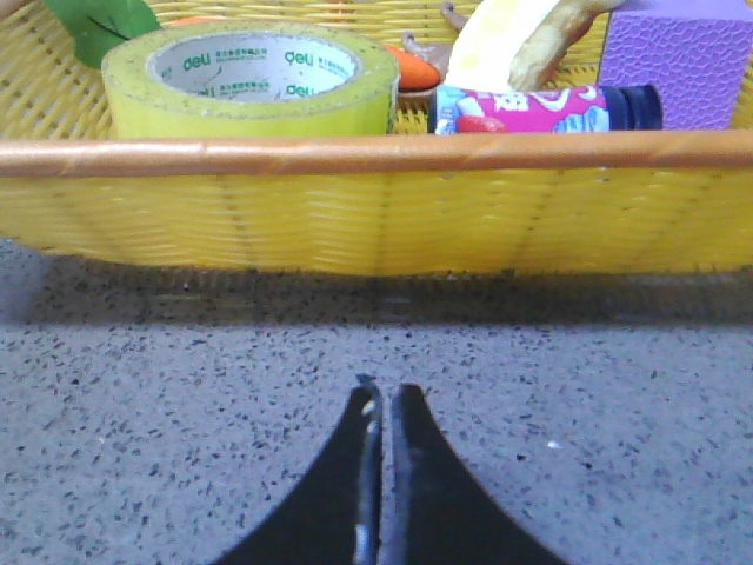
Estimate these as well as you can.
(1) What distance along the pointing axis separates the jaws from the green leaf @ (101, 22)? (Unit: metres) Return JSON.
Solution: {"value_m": 0.217}
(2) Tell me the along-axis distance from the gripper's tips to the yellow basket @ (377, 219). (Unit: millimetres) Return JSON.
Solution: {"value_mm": 63}
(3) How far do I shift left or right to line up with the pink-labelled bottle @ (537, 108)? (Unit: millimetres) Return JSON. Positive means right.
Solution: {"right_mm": 57}
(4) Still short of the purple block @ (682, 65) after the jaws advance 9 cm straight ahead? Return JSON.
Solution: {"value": true}
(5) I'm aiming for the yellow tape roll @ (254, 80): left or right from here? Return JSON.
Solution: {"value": "left"}
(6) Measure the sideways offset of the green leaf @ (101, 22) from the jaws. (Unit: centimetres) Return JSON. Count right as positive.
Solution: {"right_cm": -13.6}
